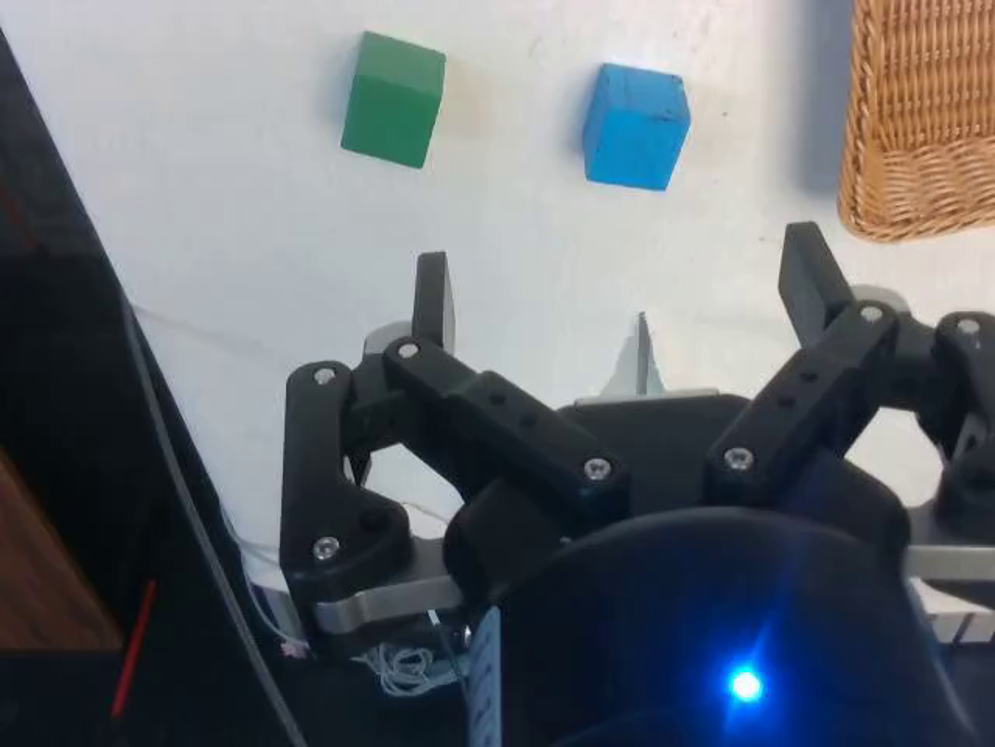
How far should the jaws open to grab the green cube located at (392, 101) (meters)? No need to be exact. roughly 0.05 metres
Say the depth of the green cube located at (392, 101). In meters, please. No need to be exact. roughly 0.53 metres
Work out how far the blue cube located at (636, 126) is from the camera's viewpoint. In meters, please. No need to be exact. roughly 0.53 metres
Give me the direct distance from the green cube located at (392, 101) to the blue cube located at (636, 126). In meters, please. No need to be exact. roughly 0.14 metres
